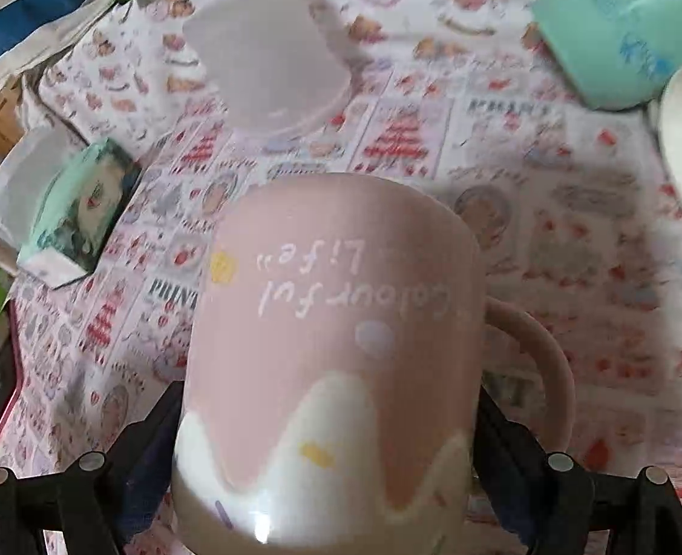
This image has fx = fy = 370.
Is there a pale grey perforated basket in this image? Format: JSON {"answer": false}
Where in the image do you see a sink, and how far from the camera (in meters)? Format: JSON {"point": null, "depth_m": null}
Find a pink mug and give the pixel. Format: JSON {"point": [327, 378]}
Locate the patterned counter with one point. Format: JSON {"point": [629, 300]}
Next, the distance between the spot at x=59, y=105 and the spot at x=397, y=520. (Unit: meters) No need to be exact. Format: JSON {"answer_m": 0.60}
